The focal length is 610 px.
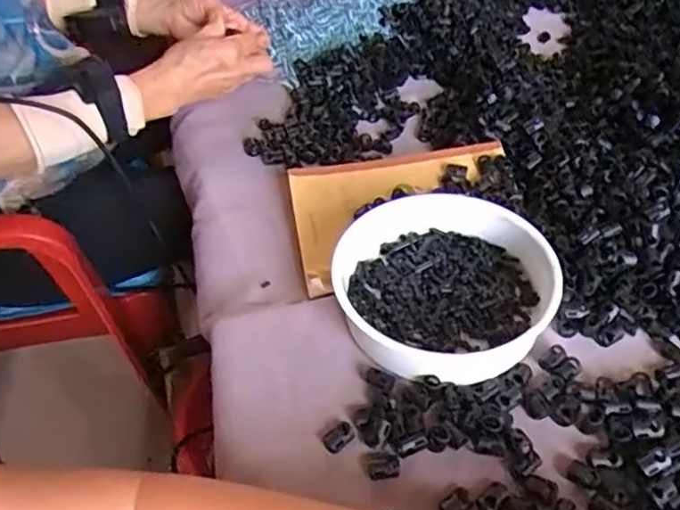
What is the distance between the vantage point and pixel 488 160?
57.9 cm

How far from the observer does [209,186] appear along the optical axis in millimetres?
597

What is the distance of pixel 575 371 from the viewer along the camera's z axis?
16.56 inches

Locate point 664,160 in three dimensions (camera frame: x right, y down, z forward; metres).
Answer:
(0.296, -0.087, 0.536)

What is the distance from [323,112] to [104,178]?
0.818ft

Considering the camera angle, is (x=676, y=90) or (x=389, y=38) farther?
(x=389, y=38)

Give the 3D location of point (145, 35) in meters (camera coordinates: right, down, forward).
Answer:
(-0.232, -0.265, 0.777)

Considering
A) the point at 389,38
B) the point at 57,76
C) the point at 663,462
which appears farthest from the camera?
the point at 389,38

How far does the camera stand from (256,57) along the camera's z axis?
0.689 meters

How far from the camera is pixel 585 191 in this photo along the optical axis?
528 millimetres

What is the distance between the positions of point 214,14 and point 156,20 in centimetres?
8.6

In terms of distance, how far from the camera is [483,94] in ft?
2.079

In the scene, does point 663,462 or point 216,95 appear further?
point 216,95

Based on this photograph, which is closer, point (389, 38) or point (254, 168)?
point (254, 168)

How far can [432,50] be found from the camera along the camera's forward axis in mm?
717

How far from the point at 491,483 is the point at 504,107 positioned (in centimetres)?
38.5

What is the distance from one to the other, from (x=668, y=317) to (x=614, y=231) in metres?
0.083

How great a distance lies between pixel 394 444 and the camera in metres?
0.392

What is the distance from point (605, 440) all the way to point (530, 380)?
6.2 cm

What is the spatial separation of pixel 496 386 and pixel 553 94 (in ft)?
1.223

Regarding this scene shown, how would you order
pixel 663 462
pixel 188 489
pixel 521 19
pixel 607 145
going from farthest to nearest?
pixel 521 19, pixel 607 145, pixel 663 462, pixel 188 489

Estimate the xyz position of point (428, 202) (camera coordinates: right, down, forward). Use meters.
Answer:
(0.074, -0.043, 0.504)

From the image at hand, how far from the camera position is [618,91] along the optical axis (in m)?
0.617
